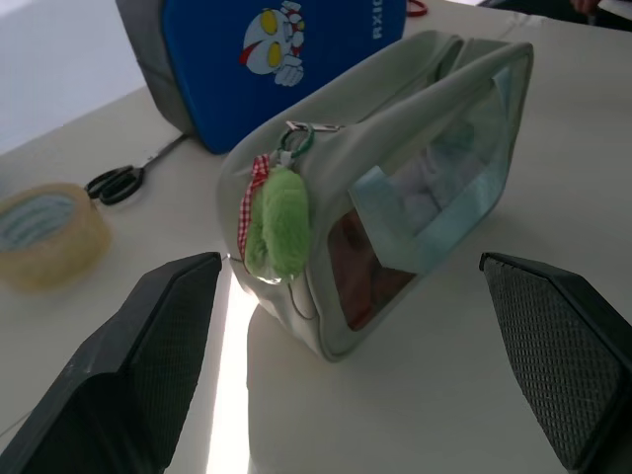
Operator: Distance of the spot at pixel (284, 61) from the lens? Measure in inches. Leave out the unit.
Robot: 17.7
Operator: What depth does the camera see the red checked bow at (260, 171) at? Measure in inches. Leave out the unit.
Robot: 7.8
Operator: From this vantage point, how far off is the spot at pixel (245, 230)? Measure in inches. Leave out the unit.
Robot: 7.9
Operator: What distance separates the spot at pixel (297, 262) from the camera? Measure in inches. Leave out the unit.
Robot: 7.2
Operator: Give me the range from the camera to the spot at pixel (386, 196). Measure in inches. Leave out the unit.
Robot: 8.5
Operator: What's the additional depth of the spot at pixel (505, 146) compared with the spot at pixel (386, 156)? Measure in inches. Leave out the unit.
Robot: 3.6
